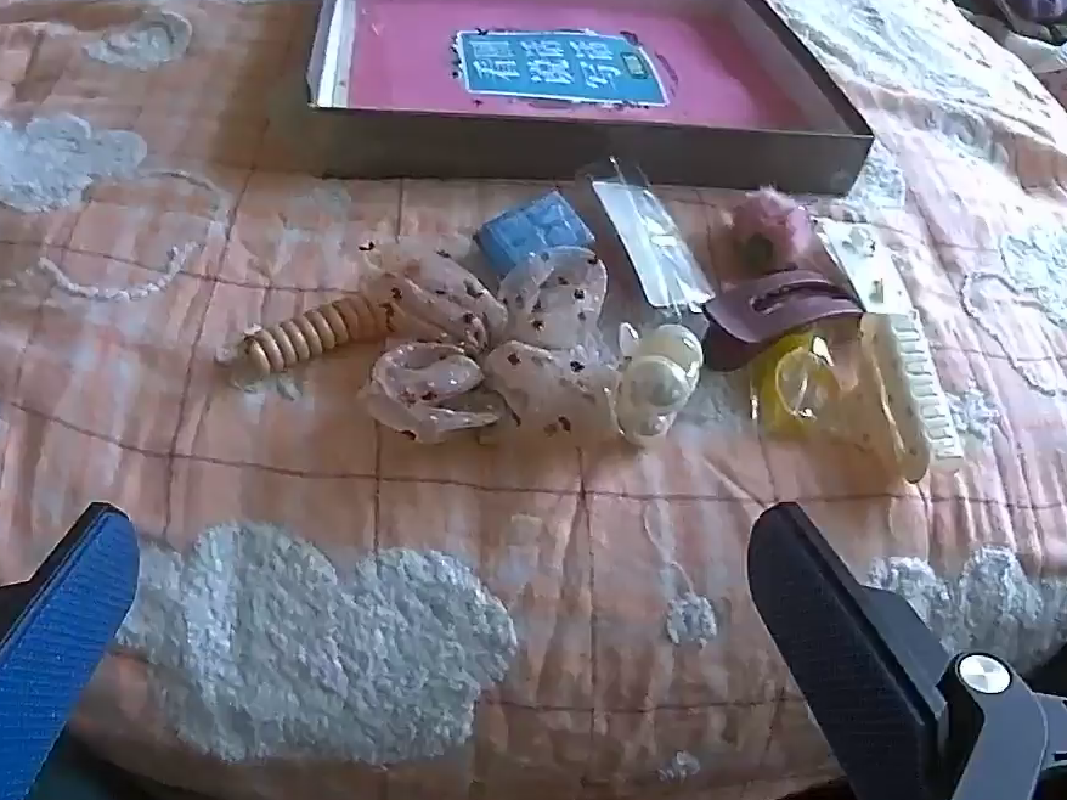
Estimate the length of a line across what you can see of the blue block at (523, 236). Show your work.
True span ≈ 4.7 cm
Edges: (479, 252), (580, 216)
Span in pixels = sqrt((580 - 479)^2 + (252 - 216)^2) = 107 px
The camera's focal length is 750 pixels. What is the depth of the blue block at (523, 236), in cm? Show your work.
Depth = focal length * true span / span in pixels = 750 * 4.7 / 107 = 32.9 cm
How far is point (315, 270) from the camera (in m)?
0.318
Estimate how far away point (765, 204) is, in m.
0.324
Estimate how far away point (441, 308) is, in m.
0.281
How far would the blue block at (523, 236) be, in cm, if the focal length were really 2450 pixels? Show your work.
Depth = focal length * true span / span in pixels = 2450 * 4.7 / 107 = 107.6 cm
